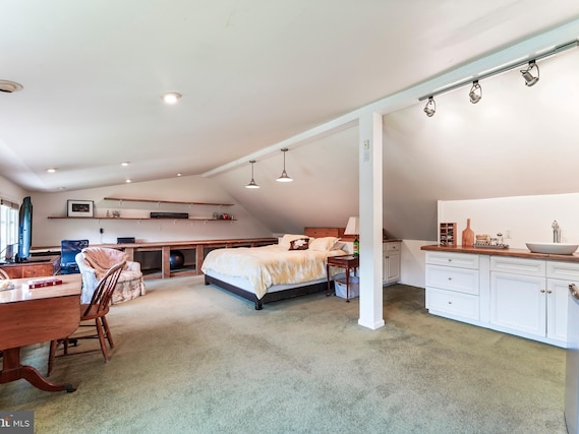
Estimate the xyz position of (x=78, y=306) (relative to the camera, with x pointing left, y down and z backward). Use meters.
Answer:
(1.51, 0.64, -2.15)

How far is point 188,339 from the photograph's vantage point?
10.3ft

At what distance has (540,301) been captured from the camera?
2999mm

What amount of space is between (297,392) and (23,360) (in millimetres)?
2515

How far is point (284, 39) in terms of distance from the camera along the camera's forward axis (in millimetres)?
1615

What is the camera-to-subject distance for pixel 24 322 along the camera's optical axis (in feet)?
6.36

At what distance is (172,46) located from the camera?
4.88ft

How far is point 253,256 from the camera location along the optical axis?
464cm

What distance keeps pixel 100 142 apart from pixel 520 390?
4.19m

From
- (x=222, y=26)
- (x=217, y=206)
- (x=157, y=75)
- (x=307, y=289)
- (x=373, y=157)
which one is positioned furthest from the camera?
(x=217, y=206)

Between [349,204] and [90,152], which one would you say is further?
[349,204]

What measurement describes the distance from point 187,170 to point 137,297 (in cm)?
271

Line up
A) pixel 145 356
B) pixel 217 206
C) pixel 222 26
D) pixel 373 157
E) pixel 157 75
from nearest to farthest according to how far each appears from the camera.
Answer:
pixel 222 26, pixel 157 75, pixel 145 356, pixel 373 157, pixel 217 206

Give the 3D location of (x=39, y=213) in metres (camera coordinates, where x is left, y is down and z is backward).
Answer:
(5.12, -0.06, -6.12)

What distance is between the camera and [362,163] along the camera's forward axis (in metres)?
3.39

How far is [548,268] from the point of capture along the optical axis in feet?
9.67

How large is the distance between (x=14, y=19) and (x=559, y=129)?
3754mm

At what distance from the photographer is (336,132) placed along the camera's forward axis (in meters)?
3.91

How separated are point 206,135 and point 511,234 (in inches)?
157

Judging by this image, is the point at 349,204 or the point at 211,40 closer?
the point at 211,40

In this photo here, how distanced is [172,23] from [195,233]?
23.0 feet

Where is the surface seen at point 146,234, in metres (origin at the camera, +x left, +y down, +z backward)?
(3.43, 0.41, -7.16)

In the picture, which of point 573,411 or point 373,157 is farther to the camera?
point 373,157
